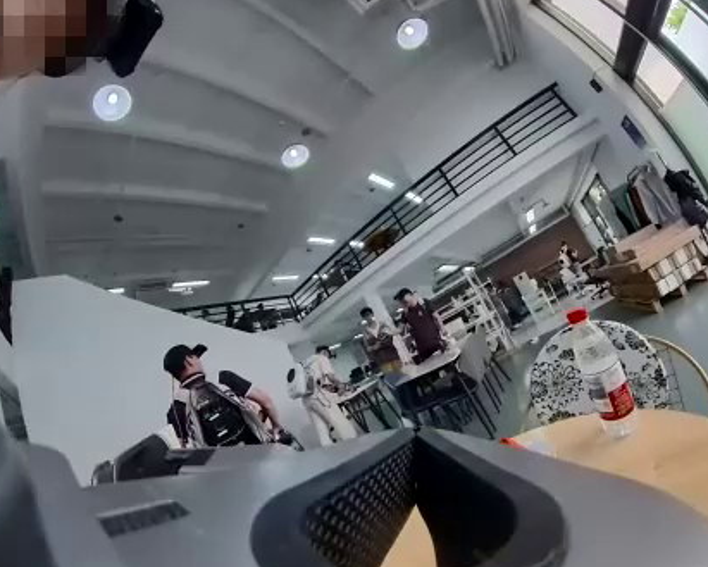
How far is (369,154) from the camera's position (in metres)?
4.799

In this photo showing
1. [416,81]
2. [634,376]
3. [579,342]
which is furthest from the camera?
[416,81]

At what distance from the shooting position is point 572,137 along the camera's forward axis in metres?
2.674

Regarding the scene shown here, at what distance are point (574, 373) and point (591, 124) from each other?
416.9 centimetres

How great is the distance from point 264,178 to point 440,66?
13.016ft

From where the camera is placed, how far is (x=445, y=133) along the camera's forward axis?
4.104m

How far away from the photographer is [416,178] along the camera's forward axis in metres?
4.591

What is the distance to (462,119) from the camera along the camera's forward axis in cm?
387.0

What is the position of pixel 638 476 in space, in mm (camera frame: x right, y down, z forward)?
(324, 233, 144)

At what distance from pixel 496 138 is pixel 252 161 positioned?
4.464 meters

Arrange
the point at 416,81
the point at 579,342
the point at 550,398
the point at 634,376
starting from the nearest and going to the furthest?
the point at 579,342
the point at 634,376
the point at 550,398
the point at 416,81

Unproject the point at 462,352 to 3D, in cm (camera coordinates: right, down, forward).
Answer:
(79.7, 51.7, 178.4)

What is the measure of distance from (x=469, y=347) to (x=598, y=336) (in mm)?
1742

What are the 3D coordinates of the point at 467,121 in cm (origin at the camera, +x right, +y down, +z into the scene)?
(179.3, -282.2, 381.2)

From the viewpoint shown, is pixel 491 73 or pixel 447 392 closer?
pixel 447 392

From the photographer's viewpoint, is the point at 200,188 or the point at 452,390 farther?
the point at 200,188

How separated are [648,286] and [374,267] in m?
4.217

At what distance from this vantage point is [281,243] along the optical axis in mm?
6151

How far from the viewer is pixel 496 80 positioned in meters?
3.350

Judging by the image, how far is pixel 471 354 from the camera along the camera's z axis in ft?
5.939

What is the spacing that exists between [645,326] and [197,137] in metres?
6.617

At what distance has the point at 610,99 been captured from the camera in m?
1.755

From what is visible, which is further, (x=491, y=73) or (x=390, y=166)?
(x=390, y=166)
